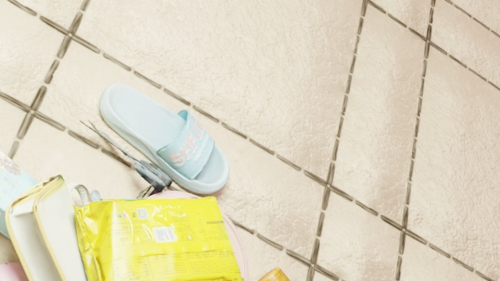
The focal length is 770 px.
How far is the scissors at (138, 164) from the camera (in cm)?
120.0
